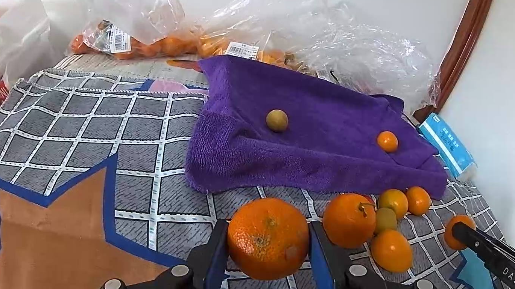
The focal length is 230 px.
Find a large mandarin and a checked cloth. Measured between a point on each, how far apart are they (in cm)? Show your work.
Large mandarin: pixel (268, 238), depth ≈ 9.4 cm
Checked cloth: pixel (84, 133), depth ≈ 16.1 cm
Gap in the image plane ≈ 17.9 cm
Depth gap = 16.1 - 9.4 = 6.7 cm
Distance = √(gap in the image plane² + depth gap²) = √(17.9² + 6.7²) = 19.1 cm
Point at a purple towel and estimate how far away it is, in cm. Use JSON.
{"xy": [310, 140], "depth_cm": 26.2}
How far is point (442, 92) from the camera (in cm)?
58.0
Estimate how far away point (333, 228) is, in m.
0.158
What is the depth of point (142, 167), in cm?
15.9
